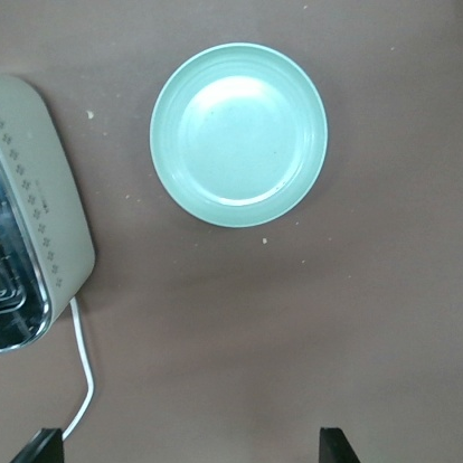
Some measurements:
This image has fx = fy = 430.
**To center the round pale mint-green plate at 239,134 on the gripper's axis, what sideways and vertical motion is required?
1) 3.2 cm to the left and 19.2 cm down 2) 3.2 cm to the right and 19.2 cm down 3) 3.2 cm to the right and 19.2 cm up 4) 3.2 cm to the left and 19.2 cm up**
3) 3.2 cm to the right and 19.2 cm up

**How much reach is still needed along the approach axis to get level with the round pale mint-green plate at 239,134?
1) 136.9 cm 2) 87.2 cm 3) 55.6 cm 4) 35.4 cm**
4) 35.4 cm

